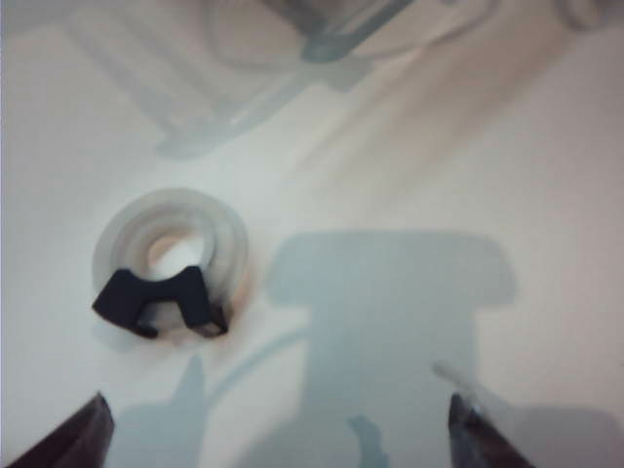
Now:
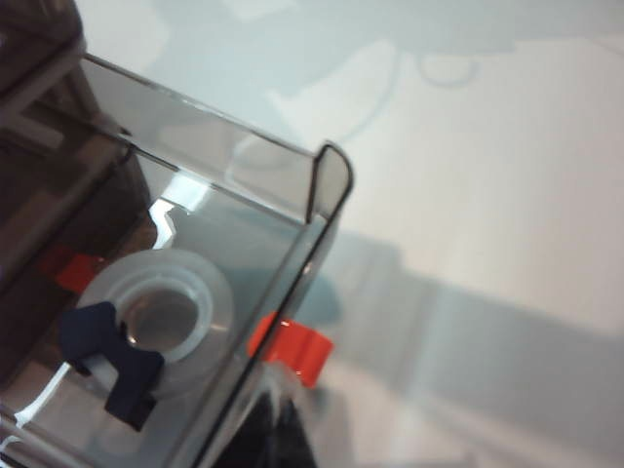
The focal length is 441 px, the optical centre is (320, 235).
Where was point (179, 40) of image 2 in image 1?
out of view
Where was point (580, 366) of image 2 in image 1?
out of view
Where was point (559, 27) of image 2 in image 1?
out of view
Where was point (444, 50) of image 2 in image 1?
out of view
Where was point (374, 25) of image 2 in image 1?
out of view
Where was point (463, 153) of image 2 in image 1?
out of view
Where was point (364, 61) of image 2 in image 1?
out of view
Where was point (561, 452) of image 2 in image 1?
out of view
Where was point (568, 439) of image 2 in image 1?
out of view
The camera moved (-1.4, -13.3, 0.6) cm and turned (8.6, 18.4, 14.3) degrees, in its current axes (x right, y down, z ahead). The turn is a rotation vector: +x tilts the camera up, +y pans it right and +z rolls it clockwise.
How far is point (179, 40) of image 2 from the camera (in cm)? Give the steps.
Same point in image 1: out of view, so can't triangulate
Depth: about 32.1 cm
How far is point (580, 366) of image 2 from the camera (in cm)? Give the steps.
Same point in image 1: out of view, so can't triangulate
Depth: about 22.1 cm
